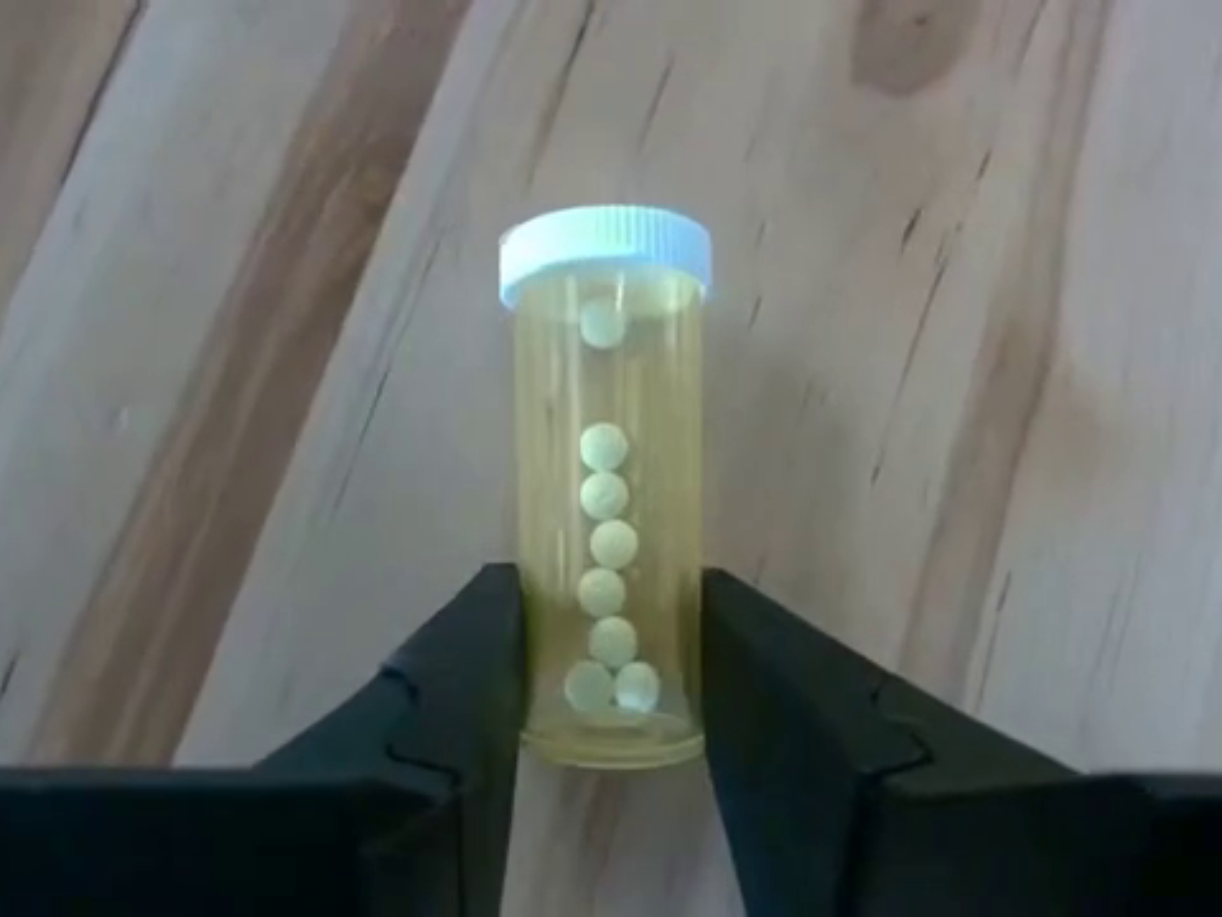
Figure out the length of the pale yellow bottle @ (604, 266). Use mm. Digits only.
67
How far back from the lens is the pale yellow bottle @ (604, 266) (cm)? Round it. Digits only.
10
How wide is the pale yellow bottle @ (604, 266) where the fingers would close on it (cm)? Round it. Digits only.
2
